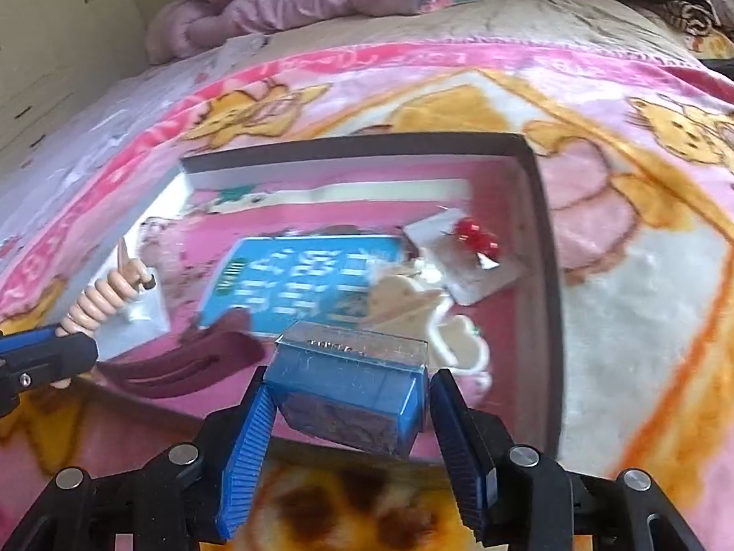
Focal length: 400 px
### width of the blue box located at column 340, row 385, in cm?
The true width of the blue box located at column 340, row 385 is 4.6 centimetres.

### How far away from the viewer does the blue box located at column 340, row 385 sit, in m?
Relative to the camera, the blue box located at column 340, row 385 sits at a depth of 0.106 metres.

